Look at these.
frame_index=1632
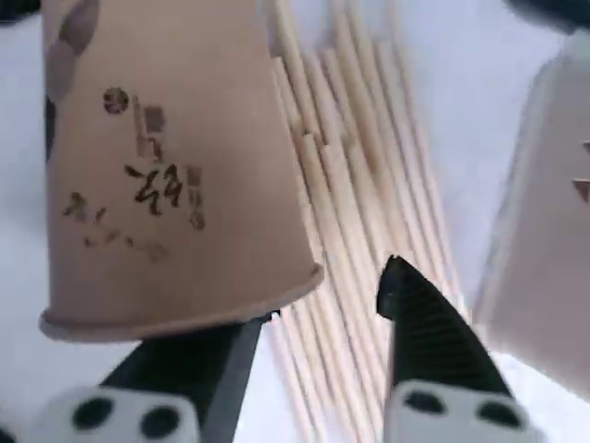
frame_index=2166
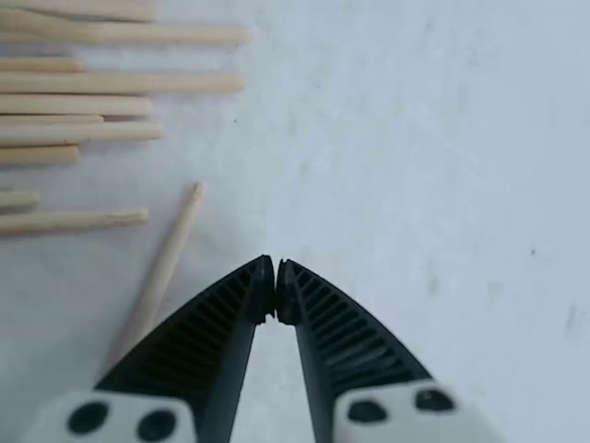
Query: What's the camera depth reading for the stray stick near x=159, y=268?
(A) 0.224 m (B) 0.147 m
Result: B
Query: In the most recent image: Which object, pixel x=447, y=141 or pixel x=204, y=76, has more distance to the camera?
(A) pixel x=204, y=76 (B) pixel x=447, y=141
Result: B
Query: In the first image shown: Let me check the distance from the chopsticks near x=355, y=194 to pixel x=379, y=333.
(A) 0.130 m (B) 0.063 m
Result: B
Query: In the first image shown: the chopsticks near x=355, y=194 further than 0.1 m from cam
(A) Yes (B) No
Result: A
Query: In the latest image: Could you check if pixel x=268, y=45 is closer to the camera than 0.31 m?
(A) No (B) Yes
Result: B
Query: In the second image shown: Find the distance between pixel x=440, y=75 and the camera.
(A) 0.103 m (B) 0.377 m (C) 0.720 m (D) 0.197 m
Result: D
